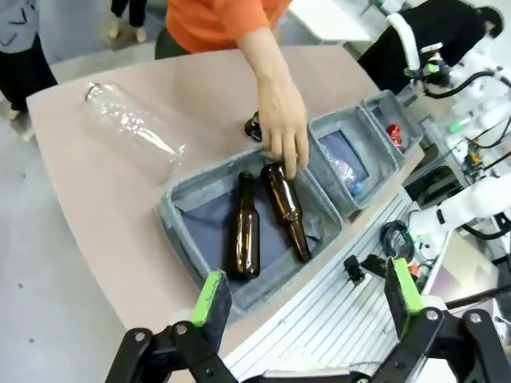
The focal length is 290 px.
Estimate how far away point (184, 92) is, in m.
0.61
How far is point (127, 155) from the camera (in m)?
0.48
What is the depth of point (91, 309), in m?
0.96
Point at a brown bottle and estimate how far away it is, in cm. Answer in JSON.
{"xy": [281, 191], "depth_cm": 54.5}
